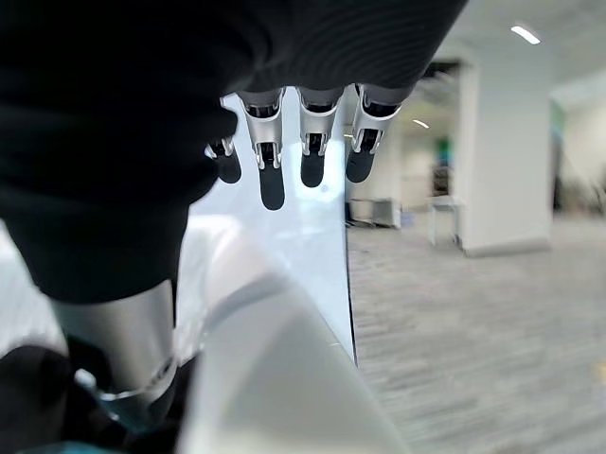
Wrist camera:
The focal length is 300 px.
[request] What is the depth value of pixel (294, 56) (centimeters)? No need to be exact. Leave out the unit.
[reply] 7
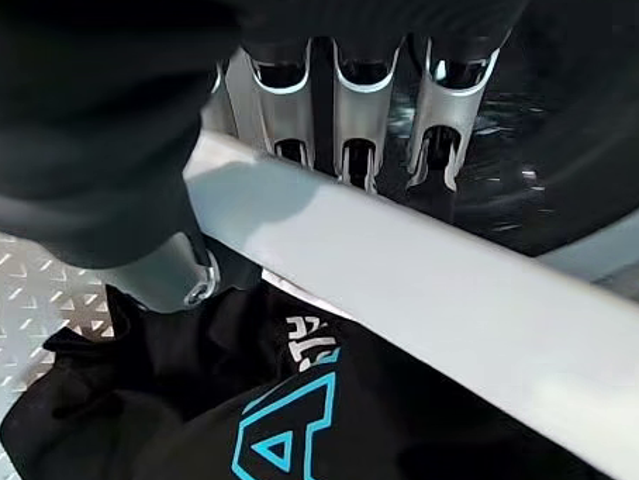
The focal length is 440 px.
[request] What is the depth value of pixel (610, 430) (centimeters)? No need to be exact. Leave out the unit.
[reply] 7
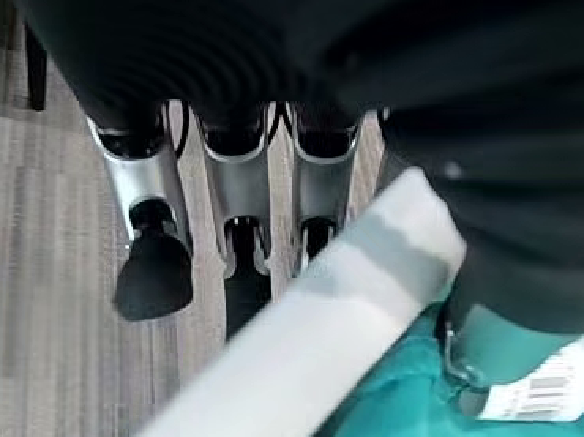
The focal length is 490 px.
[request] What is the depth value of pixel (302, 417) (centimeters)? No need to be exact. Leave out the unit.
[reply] 9
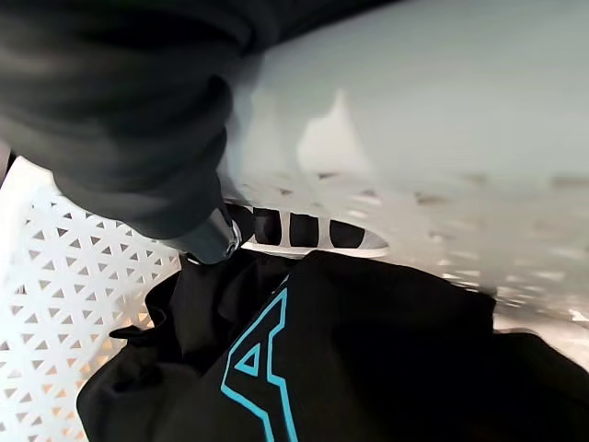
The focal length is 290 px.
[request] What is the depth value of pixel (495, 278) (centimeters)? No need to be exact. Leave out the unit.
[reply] 8
